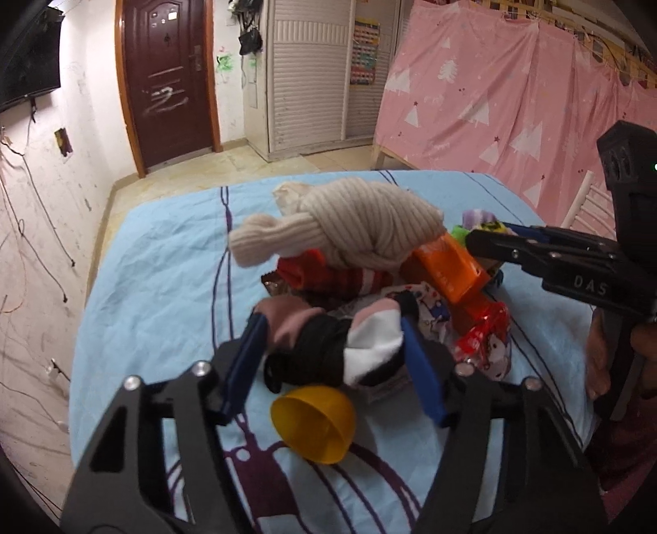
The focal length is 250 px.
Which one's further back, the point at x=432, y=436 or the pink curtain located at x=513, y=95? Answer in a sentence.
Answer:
Looking at the point at x=432, y=436 and the pink curtain located at x=513, y=95, the one further back is the pink curtain located at x=513, y=95.
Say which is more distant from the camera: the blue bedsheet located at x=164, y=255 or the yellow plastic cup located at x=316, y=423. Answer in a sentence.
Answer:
Between the blue bedsheet located at x=164, y=255 and the yellow plastic cup located at x=316, y=423, the more distant from the lens is the blue bedsheet.
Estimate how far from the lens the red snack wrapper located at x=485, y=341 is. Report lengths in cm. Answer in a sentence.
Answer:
The distance from the camera to the red snack wrapper located at x=485, y=341 is 10.5 cm.
